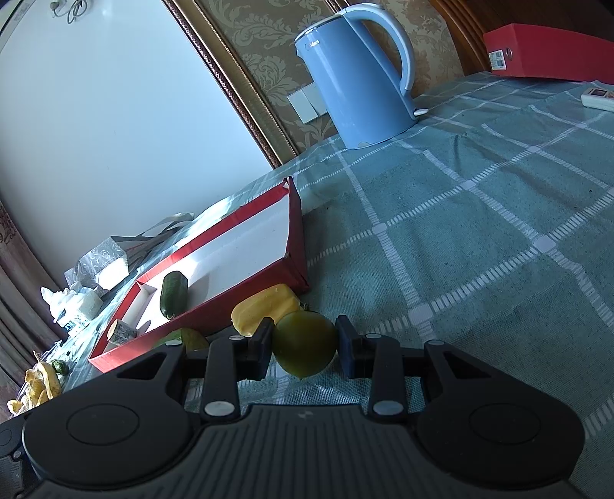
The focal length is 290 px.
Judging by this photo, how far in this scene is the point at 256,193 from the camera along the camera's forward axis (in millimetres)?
567

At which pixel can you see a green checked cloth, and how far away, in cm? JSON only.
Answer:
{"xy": [479, 230], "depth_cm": 16.9}

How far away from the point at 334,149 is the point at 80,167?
3.088 feet

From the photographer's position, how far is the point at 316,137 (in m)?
0.719

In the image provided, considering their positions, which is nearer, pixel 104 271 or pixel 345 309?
pixel 345 309

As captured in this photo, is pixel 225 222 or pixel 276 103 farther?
pixel 276 103

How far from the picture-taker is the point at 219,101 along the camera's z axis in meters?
0.692

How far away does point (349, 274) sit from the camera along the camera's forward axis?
213 millimetres

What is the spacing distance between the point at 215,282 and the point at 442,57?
2.822 feet

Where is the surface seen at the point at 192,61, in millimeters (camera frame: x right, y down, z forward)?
(-317, -548, 628)

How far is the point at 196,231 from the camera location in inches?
24.05

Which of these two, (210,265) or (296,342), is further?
(210,265)

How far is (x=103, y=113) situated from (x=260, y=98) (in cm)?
56.9

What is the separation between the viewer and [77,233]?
0.928 metres

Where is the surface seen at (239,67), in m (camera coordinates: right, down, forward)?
(-0.168, -0.484, 0.611)

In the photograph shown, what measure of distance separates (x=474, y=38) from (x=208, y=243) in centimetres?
80.5

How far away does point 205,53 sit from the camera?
579mm

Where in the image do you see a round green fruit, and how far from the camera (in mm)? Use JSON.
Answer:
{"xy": [304, 343], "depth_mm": 119}

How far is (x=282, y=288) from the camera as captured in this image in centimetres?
20.1
